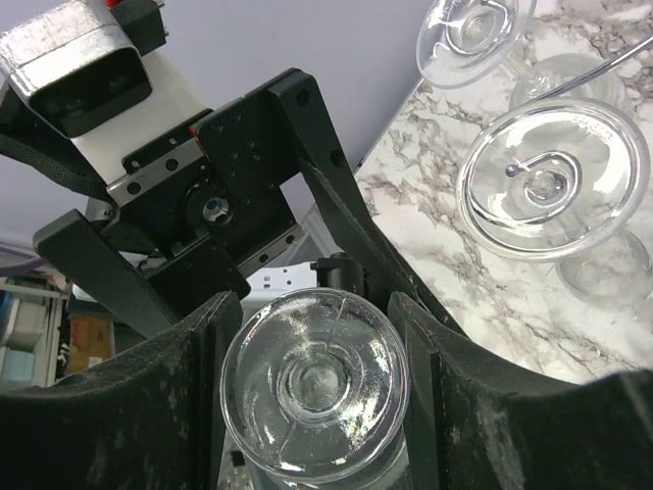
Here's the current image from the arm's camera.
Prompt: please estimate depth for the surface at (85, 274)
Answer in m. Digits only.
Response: 0.163

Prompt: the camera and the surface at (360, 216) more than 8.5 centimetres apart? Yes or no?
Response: Yes.

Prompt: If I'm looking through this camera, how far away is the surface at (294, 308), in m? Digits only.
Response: 0.122

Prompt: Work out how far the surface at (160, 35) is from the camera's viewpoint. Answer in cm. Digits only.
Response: 15.3

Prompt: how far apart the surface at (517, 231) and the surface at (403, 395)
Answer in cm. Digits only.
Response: 9.9

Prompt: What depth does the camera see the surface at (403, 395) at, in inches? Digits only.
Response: 4.2

